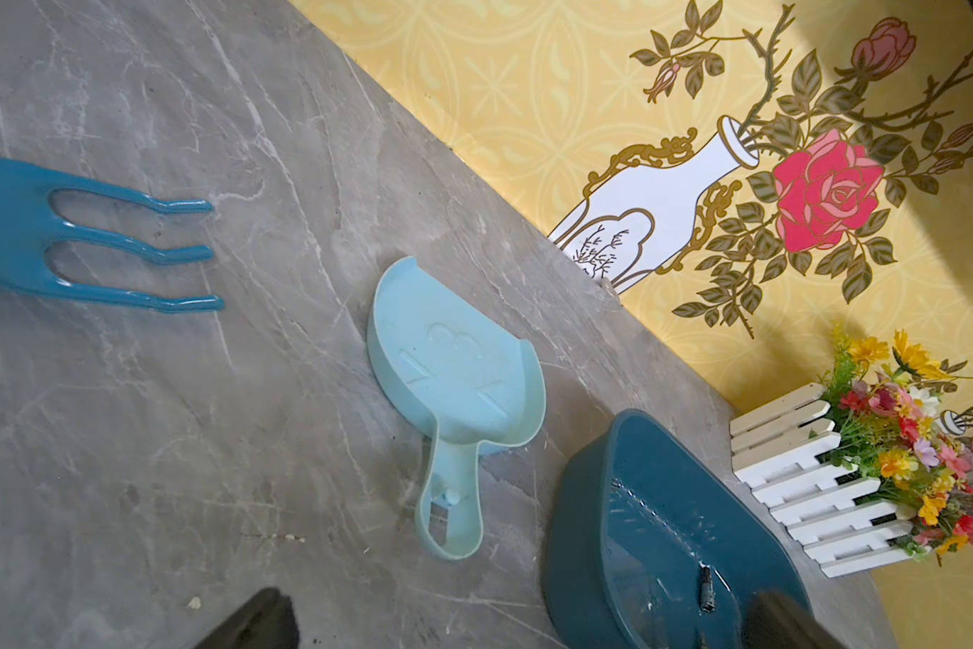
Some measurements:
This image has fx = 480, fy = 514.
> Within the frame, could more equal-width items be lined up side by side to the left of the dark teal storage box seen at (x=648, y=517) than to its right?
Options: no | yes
yes
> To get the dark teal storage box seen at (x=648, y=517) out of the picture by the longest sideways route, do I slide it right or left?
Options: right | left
left
